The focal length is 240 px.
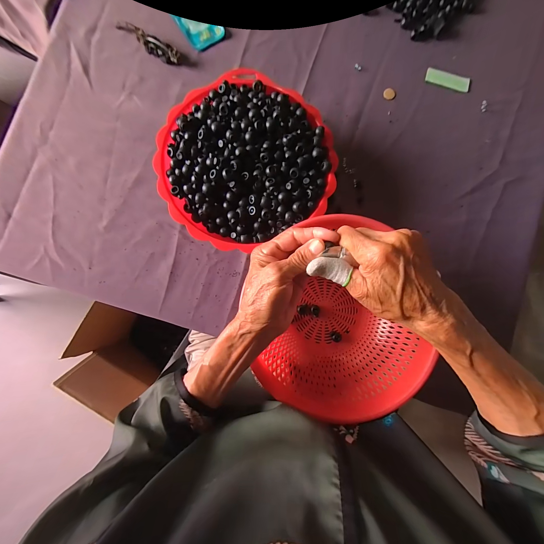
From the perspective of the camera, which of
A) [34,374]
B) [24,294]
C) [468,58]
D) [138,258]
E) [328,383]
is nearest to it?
[328,383]

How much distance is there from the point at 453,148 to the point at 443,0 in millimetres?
268

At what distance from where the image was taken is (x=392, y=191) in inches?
15.85

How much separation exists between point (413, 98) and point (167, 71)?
43.3 cm

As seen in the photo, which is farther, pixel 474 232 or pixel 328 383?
pixel 474 232

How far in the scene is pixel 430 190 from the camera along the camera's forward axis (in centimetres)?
41.4

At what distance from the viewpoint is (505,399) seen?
204 millimetres

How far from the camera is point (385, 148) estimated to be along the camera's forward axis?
0.410m

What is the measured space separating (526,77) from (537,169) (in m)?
0.172

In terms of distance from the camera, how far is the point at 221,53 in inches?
16.26

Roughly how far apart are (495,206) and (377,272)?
39.3 cm

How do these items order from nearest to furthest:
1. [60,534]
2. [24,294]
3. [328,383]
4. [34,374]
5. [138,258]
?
[60,534] < [328,383] < [138,258] < [24,294] < [34,374]

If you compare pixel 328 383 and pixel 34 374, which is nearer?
pixel 328 383

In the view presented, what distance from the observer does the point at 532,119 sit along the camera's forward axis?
16.72 inches

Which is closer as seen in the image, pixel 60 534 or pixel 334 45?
pixel 60 534

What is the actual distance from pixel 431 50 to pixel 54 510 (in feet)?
2.576

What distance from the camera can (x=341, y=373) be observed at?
0.363m

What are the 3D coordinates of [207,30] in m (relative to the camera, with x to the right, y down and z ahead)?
(-0.113, -0.419, 0.409)

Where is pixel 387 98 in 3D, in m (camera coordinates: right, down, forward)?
(0.206, -0.308, 0.418)

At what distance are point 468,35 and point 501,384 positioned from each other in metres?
0.599

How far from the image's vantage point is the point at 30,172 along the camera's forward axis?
1.255ft

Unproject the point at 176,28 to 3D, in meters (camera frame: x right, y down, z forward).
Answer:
(-0.165, -0.420, 0.407)

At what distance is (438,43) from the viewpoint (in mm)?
428
